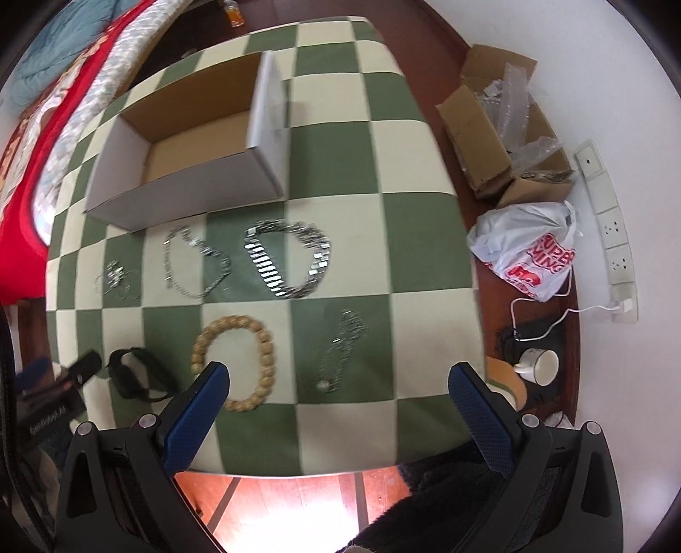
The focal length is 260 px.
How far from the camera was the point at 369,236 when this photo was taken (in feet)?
0.657

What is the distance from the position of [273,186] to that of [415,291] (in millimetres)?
135

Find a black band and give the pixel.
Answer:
[135,377]

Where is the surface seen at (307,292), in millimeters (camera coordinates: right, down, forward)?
(-24, 2, 198)

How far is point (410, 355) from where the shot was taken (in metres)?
0.190

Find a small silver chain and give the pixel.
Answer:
[345, 344]

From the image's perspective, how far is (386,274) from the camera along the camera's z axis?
19.7 cm

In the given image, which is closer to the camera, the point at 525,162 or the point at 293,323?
the point at 293,323

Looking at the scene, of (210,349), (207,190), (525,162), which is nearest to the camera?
(207,190)

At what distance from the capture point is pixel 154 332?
20.2 cm

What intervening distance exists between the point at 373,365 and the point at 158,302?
0.200 m

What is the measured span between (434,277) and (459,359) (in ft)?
0.224

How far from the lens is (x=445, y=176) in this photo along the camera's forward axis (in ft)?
0.672

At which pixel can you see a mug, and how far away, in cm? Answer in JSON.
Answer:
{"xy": [541, 366], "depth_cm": 49.4}

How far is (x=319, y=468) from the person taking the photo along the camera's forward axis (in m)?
0.184

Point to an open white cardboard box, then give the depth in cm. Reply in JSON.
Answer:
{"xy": [187, 188], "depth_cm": 16.5}

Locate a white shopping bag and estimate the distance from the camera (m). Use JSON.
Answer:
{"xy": [531, 250], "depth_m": 0.479}

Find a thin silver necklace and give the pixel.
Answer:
[114, 280]

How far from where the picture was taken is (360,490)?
18.65 inches

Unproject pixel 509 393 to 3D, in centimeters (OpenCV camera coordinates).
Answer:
(18.3, 11.2, 22.3)

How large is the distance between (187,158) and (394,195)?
214mm

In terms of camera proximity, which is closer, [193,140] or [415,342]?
[415,342]

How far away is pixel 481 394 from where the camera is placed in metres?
0.078
